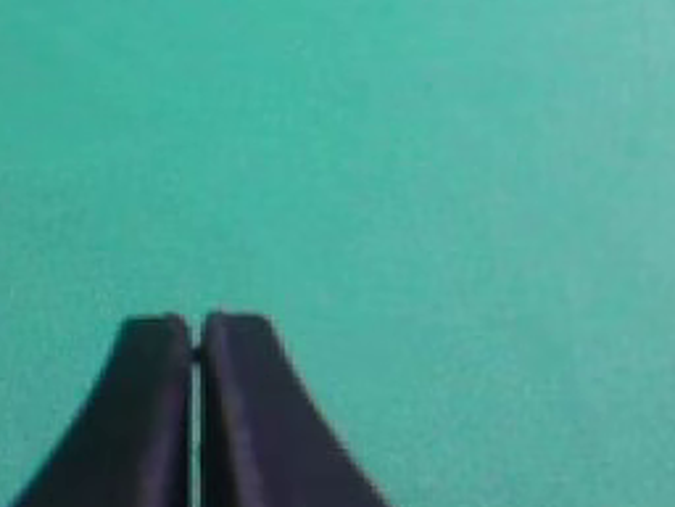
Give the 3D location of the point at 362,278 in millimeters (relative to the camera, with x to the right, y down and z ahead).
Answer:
(5, 5, 293)

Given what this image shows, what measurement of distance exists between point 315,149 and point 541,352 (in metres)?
0.076

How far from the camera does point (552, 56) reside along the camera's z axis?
345mm

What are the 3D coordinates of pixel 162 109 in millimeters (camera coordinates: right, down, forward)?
(-45, -36, 328)

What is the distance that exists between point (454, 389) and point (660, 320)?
0.048 meters

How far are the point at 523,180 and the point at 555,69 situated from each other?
41mm

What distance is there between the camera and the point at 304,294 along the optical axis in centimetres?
29.0

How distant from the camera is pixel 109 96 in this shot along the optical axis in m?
0.331

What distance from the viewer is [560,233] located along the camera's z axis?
0.997 feet

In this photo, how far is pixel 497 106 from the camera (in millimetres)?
331

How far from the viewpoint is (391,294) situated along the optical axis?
29.1cm

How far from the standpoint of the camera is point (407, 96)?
0.333 meters

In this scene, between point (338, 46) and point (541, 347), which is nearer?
point (541, 347)

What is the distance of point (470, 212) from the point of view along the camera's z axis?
12.09 inches

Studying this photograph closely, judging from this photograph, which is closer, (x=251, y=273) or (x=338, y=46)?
(x=251, y=273)

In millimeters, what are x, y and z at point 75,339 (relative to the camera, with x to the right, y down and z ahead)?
(-57, 19, 281)

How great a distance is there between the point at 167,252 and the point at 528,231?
0.082 m

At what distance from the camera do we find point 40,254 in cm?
29.7

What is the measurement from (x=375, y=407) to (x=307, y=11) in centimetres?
12.9

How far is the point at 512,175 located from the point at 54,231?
0.359 feet
